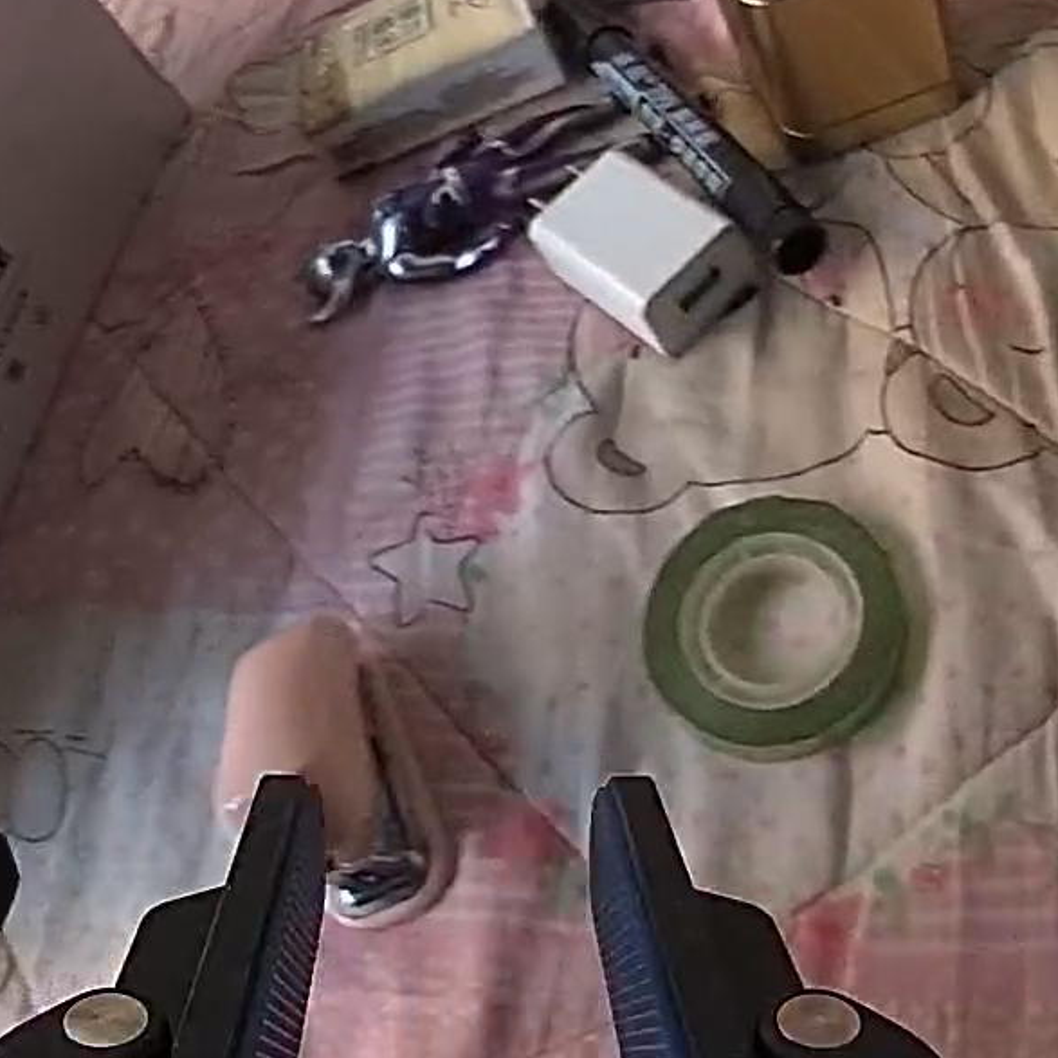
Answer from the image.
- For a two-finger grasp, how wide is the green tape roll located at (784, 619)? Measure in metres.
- 0.051 metres
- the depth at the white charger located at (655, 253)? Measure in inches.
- 9.1 inches
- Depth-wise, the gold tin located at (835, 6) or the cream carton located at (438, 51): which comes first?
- The gold tin
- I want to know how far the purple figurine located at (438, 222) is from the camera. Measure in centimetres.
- 28.1 centimetres
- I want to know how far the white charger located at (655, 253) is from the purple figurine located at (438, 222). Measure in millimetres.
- 71 millimetres
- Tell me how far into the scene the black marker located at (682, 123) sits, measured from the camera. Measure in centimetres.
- 24.6 centimetres
